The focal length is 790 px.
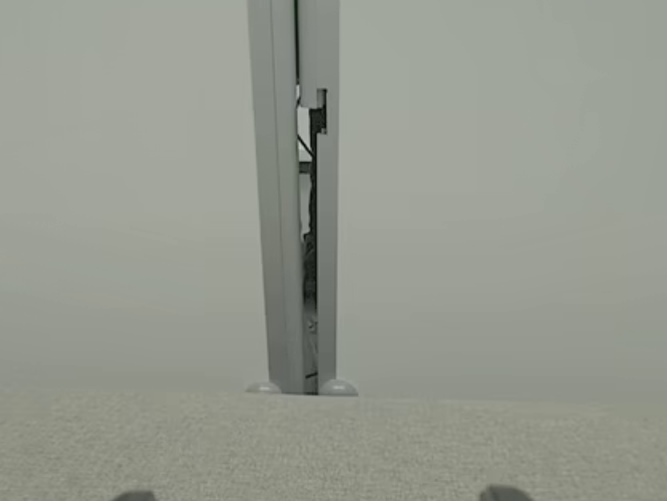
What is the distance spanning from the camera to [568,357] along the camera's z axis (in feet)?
2.428

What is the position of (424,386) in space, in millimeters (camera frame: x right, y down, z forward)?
(87, 131, 763)

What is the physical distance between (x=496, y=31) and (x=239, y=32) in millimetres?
203

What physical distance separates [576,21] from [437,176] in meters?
0.154

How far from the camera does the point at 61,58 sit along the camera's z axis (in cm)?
70.0

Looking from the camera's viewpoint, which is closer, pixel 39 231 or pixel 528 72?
pixel 528 72

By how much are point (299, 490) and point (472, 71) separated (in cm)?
43.9

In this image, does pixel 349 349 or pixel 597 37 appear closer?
pixel 597 37

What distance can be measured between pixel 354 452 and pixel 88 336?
453 mm

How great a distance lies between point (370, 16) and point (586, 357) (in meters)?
0.349

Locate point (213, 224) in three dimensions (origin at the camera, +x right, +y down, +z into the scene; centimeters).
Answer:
(-10.9, -2.1, 72.8)

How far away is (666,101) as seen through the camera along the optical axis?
677 millimetres

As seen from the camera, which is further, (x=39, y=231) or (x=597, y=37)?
(x=39, y=231)

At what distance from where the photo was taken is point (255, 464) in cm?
36.7

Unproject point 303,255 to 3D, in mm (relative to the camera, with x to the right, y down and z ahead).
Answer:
(-30, 6, 745)

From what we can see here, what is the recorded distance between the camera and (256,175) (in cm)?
71.5

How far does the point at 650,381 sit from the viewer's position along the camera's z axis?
0.737 m

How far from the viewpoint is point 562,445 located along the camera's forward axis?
0.398 m

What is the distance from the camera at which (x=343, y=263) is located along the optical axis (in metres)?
0.738

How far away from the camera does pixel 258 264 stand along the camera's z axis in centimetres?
73.6

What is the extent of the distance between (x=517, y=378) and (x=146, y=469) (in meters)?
0.474
